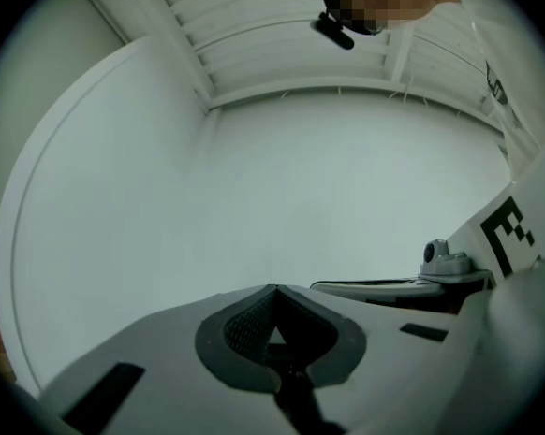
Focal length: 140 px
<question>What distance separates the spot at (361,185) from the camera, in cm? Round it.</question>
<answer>~84 centimeters.</answer>
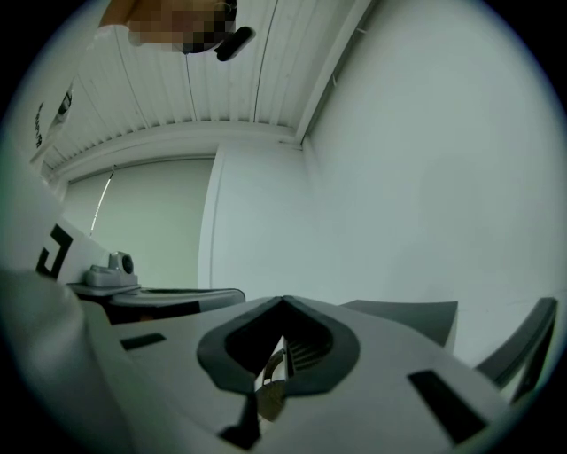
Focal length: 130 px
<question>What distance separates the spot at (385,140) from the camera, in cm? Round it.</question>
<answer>~60 centimeters.</answer>
